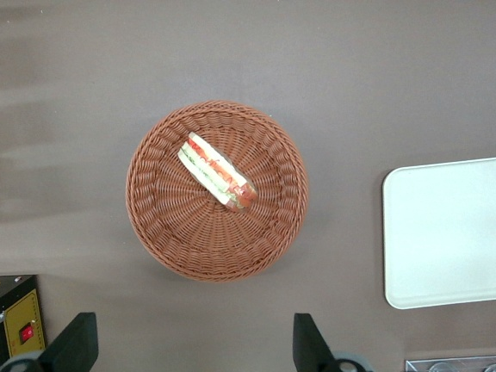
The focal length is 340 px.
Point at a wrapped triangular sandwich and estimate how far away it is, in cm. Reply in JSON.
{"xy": [218, 170], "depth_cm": 48.1}
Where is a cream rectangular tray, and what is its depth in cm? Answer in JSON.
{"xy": [444, 233], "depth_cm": 60.5}
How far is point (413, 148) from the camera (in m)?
0.580
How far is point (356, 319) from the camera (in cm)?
63.4
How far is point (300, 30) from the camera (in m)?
0.548
